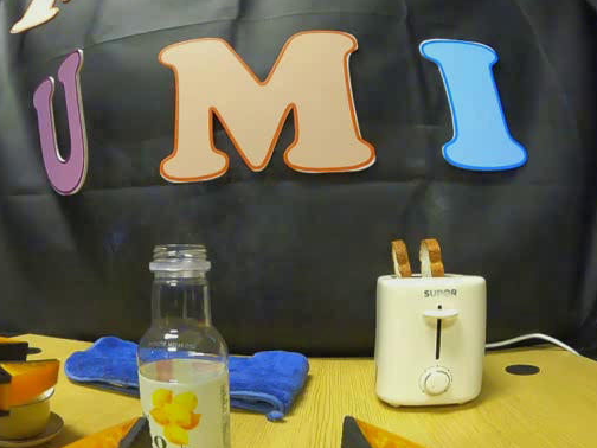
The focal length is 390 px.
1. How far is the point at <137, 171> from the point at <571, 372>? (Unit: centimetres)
92.7 centimetres
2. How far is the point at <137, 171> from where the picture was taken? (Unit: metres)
0.733 metres
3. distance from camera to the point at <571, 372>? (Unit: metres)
0.464 metres
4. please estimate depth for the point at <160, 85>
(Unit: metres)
0.736 metres
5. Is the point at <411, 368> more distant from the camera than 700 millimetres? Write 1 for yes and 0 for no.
0
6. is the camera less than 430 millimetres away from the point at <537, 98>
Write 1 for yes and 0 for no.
0
